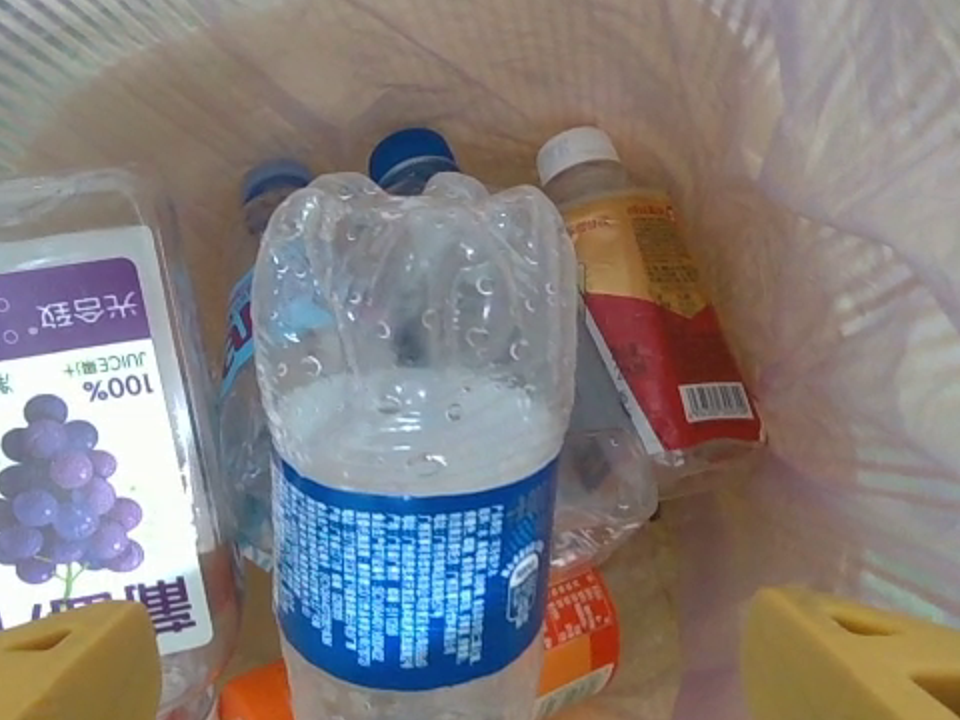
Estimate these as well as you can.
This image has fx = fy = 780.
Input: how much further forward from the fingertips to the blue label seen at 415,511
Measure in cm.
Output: 3.4 cm
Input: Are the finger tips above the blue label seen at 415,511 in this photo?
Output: no
